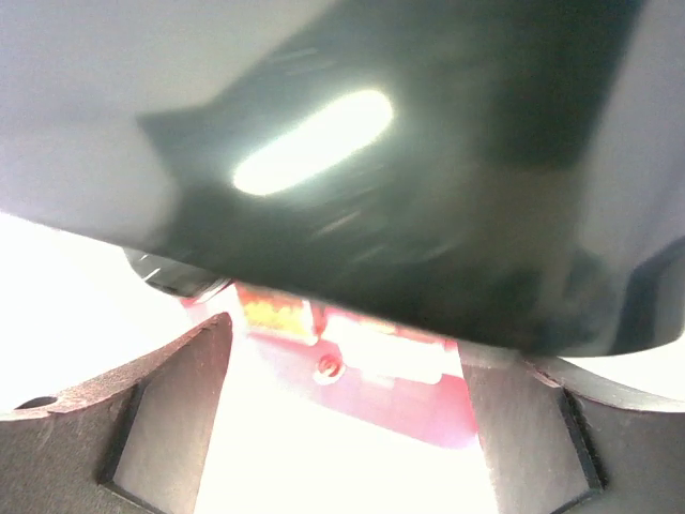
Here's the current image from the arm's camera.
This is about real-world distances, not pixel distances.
Point (178, 399) lies at a distance from point (545, 381) of about 8 cm.
Point (521, 407) is at a depth of 9 cm.
Point (39, 361) and point (341, 360) sit about 44 cm from each other.
By my estimate, point (545, 381) is 8 cm from the camera.
Measured from the camera, point (468, 431) is 20 cm away.
